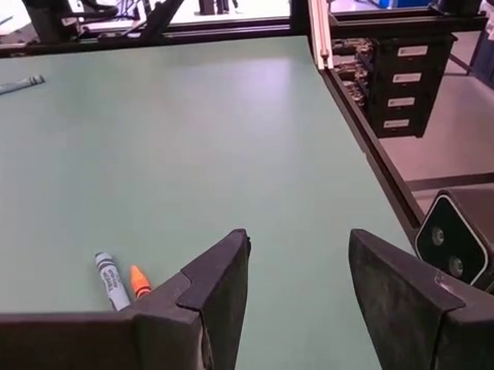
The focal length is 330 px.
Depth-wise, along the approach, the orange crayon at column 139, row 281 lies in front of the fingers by 2 inches.
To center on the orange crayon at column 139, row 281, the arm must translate left.
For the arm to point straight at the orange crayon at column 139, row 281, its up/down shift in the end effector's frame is 2 inches down.
